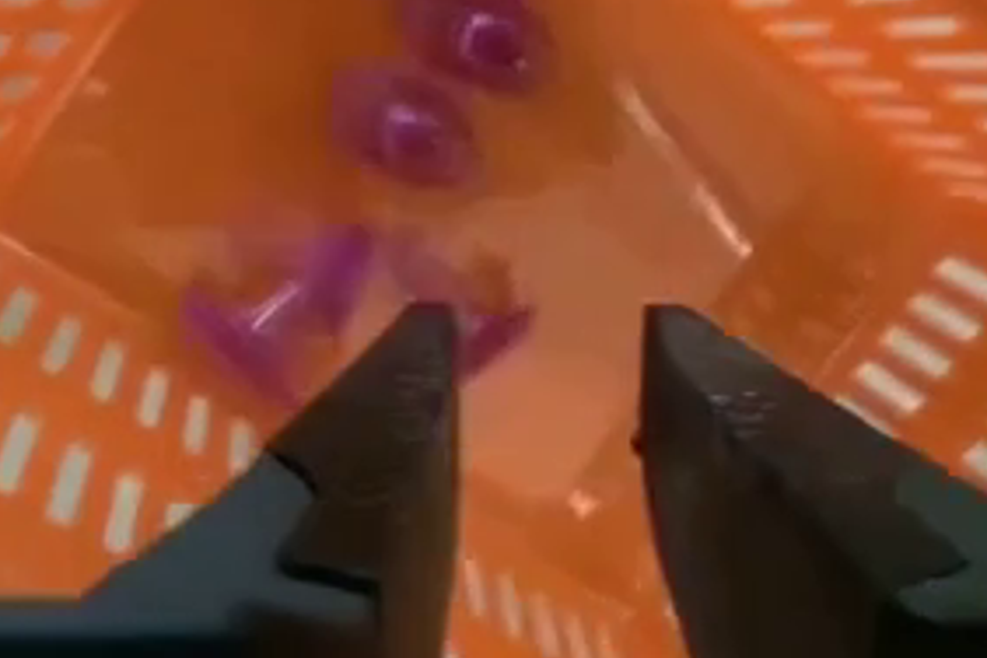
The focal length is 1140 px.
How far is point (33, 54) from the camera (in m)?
0.13
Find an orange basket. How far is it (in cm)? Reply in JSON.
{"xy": [834, 148], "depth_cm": 17.8}
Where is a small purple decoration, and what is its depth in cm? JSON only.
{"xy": [397, 113], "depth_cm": 16.2}
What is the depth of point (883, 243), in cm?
18.4
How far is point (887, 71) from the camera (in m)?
0.15
